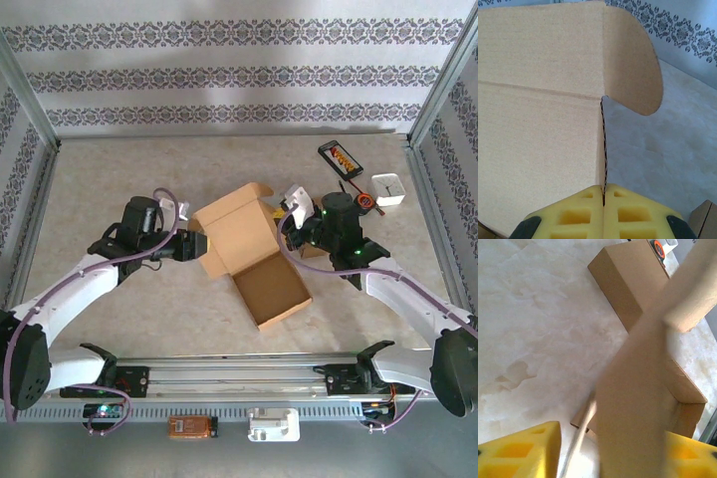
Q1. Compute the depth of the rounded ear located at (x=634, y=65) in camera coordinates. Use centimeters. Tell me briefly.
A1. Depth: 8.7 cm.

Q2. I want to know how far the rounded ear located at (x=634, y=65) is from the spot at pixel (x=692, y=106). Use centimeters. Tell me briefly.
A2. ~38.2 cm

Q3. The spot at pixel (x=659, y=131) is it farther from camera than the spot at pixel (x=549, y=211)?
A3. Yep

